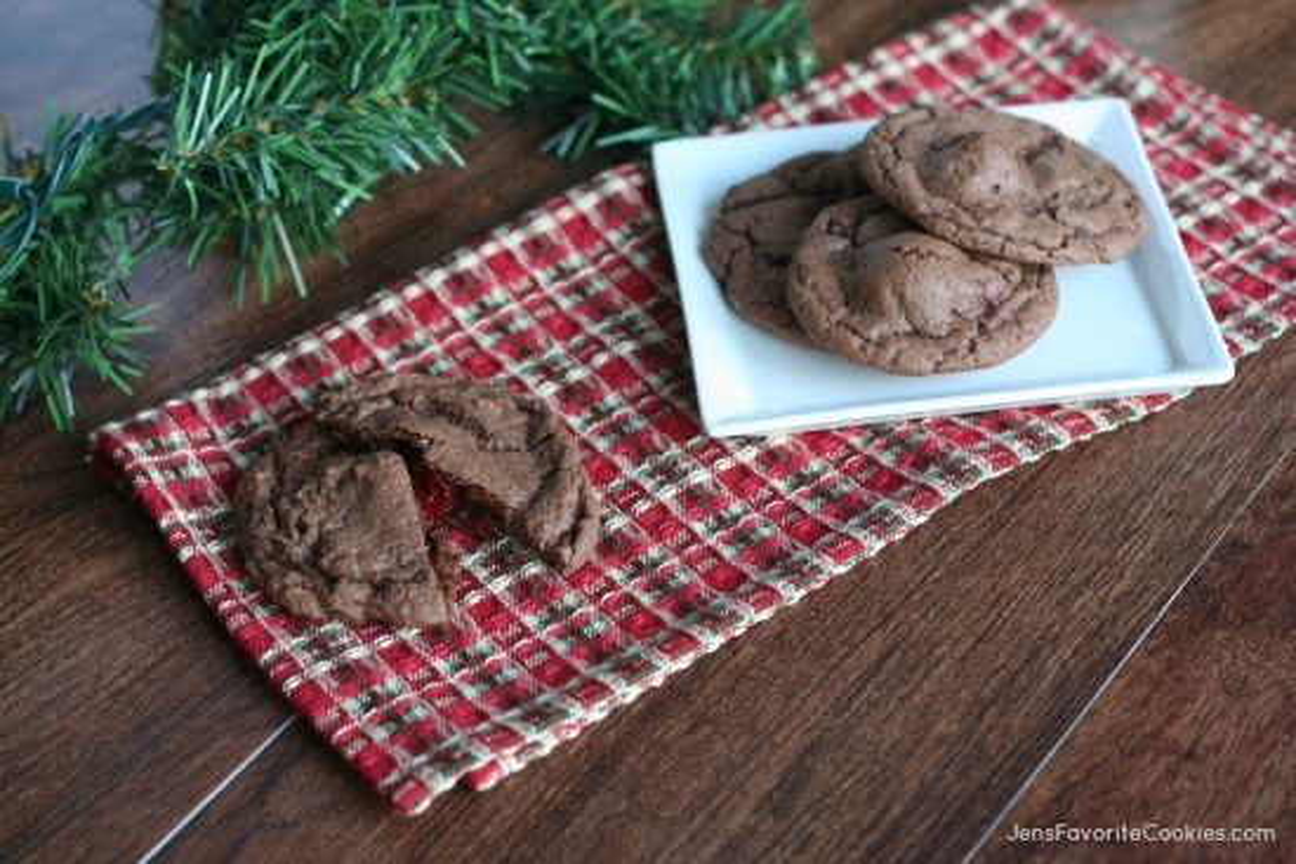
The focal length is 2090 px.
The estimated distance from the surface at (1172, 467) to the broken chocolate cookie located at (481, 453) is 17.4 cm.
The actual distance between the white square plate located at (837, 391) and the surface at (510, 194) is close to 13.3 cm.
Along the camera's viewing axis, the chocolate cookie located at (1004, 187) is 54.0 cm out.
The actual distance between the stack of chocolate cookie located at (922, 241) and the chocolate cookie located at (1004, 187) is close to 2.9 cm.
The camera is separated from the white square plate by 53.6 cm.
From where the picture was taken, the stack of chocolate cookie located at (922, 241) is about 53.0 cm away.
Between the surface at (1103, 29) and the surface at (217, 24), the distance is 28.0 cm.
